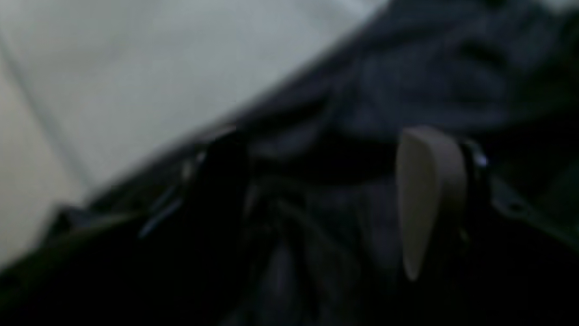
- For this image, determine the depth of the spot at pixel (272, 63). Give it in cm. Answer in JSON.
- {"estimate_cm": 25.4}
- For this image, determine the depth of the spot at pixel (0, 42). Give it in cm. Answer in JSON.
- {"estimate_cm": 29.6}
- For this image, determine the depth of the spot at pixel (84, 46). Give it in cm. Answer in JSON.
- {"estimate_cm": 28.4}
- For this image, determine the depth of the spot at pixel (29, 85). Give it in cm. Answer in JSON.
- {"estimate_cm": 27.5}
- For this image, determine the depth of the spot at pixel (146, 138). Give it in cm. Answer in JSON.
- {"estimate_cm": 24.5}
